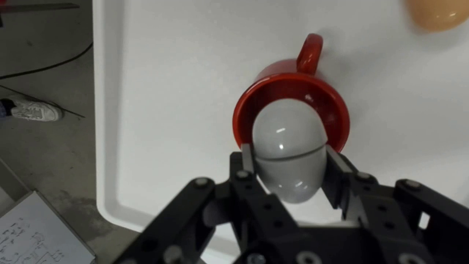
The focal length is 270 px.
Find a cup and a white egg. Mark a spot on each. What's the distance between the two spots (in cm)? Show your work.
Cup: at (292, 77), depth ≈ 20.4 cm
White egg: at (288, 131), depth ≈ 15.1 cm
Difference across the image ≈ 4.3 cm
Depth difference = 20.4 - 15.1 = 5.3 cm
Distance = sqrt(difference across the image^2 + depth difference^2) = sqrt(4.3^2 + 5.3^2) = 6.8 cm
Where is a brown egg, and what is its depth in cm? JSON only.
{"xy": [437, 15], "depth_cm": 20.3}
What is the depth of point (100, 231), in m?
1.734
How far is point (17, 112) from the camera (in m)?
1.305
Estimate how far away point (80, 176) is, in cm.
153.2
